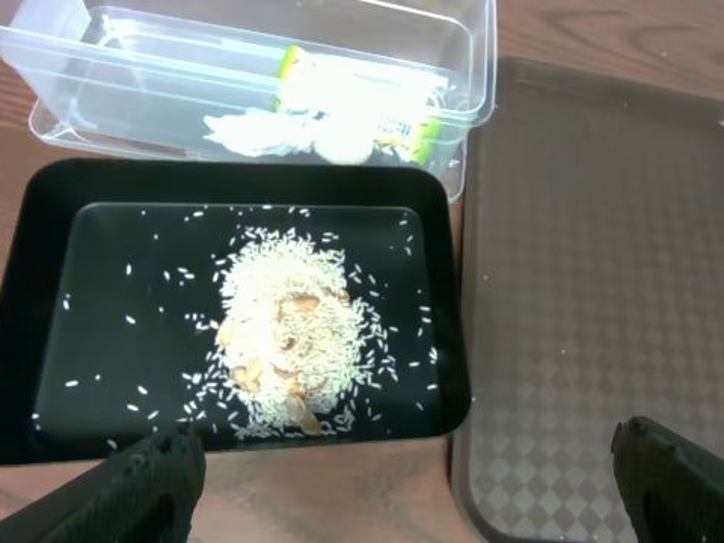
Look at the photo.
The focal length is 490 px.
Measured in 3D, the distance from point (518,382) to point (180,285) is 24.3 centimeters.
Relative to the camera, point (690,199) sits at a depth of 41.4 centimeters.
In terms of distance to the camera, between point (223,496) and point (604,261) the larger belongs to point (604,261).
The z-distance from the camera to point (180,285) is 34.5 centimeters.
